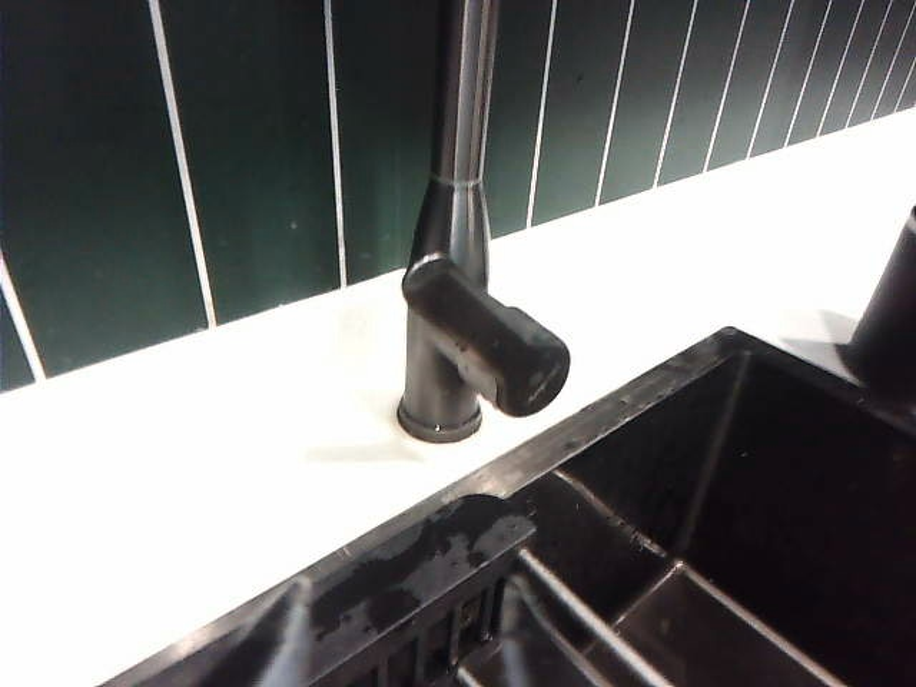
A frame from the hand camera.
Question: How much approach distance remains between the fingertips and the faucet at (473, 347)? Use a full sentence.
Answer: Projected onto the approach axis, the distance from the fingertips to the faucet at (473, 347) comes to 15.6cm.

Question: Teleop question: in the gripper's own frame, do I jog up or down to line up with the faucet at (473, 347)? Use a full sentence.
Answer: In gripper coordinates, the vertical direction toward the faucet at (473, 347) is down.

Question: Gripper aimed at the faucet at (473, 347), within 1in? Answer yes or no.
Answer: No.

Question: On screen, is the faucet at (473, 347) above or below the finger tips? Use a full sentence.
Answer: The faucet at (473, 347) appears above the finger tips in the 2D image.

